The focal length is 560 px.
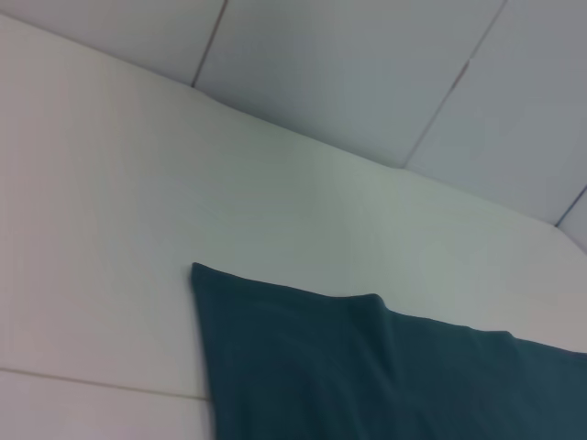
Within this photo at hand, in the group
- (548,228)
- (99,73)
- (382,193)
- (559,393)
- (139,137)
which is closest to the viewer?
(559,393)

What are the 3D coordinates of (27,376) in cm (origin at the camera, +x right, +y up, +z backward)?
(-14.0, -8.2, -30.4)

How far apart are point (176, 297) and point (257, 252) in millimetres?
124

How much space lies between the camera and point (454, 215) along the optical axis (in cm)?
89.8

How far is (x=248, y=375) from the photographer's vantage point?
0.376 meters

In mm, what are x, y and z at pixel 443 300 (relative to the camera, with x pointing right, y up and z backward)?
(172, -84, -617)

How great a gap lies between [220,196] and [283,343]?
0.706 feet

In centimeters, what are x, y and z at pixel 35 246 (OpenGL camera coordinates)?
(-17.6, -1.6, -39.5)

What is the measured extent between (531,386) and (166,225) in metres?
0.372

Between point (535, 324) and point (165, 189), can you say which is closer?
point (165, 189)

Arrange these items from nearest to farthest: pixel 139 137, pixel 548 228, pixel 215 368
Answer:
pixel 215 368, pixel 139 137, pixel 548 228

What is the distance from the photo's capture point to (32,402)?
0.957 feet

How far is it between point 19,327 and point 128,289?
84 millimetres

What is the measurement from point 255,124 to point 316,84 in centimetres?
12.1

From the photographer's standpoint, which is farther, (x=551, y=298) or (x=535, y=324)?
(x=551, y=298)

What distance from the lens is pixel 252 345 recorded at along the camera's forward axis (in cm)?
40.5

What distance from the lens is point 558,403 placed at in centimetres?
52.8

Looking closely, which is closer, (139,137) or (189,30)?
(139,137)

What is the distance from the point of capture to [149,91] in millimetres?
758

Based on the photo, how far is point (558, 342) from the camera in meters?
0.660

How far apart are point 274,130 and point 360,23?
203 mm

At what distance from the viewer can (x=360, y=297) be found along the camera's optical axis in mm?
516

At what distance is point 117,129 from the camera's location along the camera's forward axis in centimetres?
61.3
